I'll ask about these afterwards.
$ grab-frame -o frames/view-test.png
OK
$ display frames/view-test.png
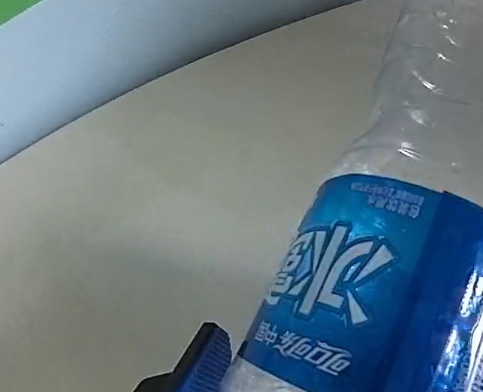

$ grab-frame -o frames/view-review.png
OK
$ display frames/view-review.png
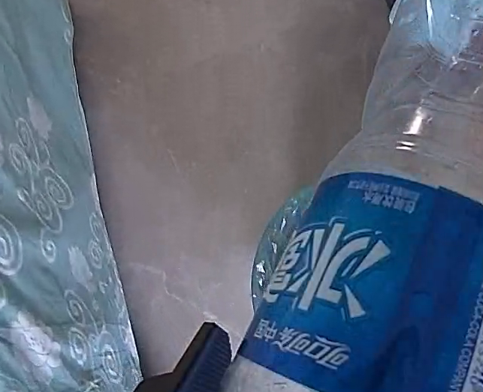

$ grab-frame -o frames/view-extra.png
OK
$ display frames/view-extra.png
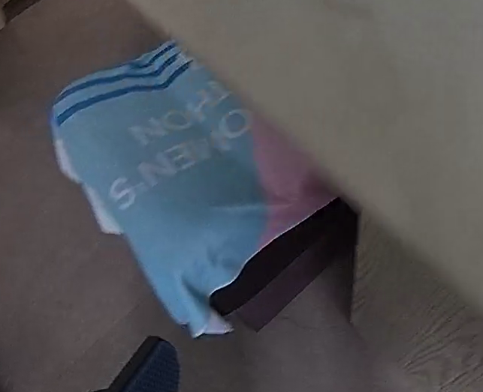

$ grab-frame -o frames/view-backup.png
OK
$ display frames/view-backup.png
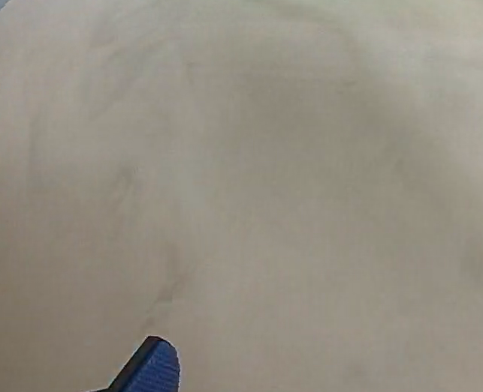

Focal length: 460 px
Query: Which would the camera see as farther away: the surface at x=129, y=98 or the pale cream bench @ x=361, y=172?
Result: surface at x=129, y=98
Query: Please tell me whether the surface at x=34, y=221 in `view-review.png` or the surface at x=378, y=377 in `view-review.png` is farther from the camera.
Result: surface at x=34, y=221 in `view-review.png`
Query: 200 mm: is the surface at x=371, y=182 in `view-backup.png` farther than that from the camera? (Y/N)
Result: Y
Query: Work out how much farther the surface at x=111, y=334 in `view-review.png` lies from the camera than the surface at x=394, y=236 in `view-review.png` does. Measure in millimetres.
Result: 431
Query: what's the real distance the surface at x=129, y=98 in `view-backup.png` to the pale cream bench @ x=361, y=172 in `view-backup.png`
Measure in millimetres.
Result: 204
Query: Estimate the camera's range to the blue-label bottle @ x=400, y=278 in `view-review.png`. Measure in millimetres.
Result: 80
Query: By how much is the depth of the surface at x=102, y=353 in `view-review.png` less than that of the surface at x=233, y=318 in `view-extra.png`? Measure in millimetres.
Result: 451
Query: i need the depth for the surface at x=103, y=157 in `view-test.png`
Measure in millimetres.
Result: 282
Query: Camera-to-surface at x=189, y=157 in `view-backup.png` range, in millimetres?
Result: 320
